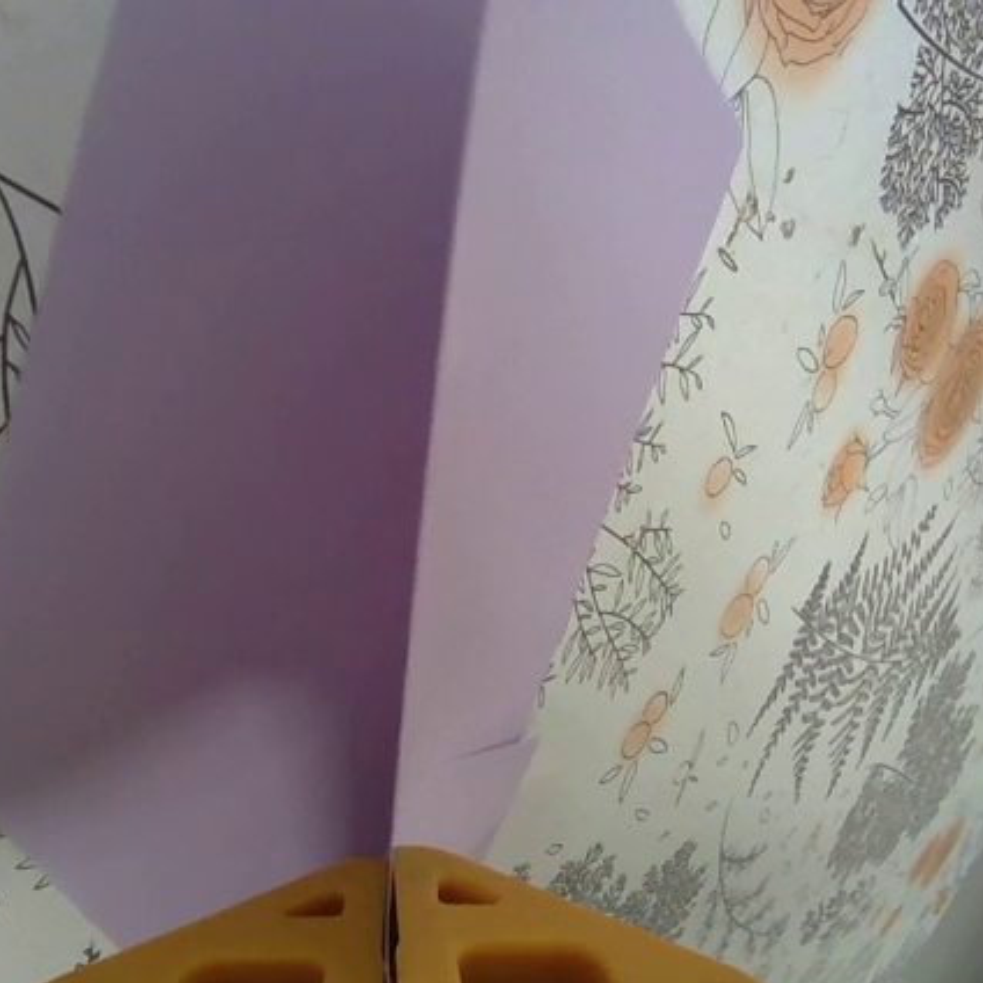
### My fingers need to get to the layered lilac paper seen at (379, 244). Left or right, up or down, forward or back, by how much each, in metres?
Left: 0.002 metres, then up: 0.060 metres, then forward: 0.036 metres.

